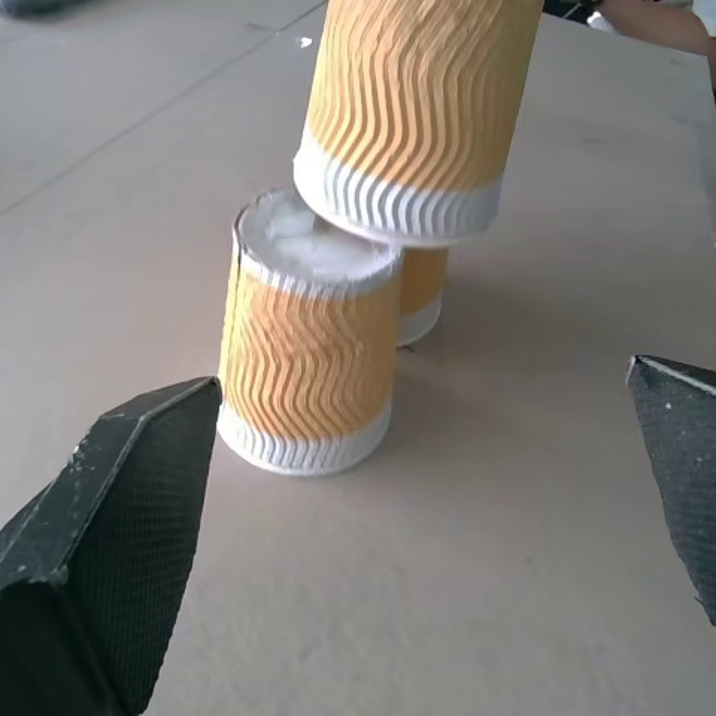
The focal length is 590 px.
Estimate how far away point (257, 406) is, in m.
0.198
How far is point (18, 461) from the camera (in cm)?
20.2
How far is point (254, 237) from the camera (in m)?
0.173
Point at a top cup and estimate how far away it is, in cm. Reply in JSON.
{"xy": [419, 78], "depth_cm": 14.6}
